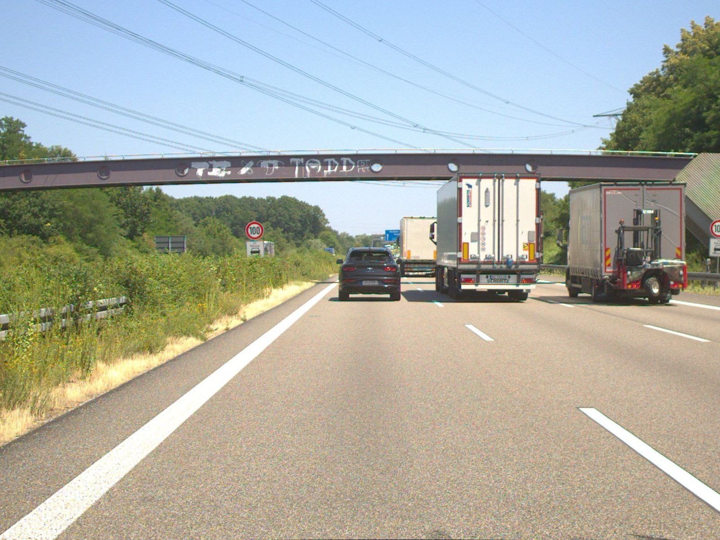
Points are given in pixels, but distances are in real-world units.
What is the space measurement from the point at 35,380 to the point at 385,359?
313 inches

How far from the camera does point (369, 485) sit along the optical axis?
994 centimetres

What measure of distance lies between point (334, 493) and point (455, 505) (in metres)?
0.83

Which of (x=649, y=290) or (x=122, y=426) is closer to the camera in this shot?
(x=122, y=426)

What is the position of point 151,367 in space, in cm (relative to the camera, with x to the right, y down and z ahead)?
(-265, 124, 1970)

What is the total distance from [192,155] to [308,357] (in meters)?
58.8

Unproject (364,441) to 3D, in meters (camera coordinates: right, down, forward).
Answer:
(0.04, 1.36, 12.28)

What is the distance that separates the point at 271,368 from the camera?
20.0 meters

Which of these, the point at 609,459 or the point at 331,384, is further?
the point at 331,384

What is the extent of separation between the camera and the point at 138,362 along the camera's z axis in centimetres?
1968

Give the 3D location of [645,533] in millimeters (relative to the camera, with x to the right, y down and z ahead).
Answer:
(1532, 1405, 8244)

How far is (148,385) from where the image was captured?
17435 millimetres

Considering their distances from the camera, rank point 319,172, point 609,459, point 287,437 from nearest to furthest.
1. point 609,459
2. point 287,437
3. point 319,172

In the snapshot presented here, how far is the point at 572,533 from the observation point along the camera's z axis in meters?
8.37

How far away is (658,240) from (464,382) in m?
28.4

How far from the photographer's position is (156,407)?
15.1 meters

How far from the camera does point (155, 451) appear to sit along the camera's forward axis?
11.7 metres

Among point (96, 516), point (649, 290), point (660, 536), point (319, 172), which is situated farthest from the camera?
point (319, 172)

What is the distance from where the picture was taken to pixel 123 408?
48.8ft

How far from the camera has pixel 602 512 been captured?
29.5 ft

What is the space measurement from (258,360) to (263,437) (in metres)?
8.65

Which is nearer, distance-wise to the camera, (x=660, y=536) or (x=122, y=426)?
(x=660, y=536)

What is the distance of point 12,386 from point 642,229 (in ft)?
109
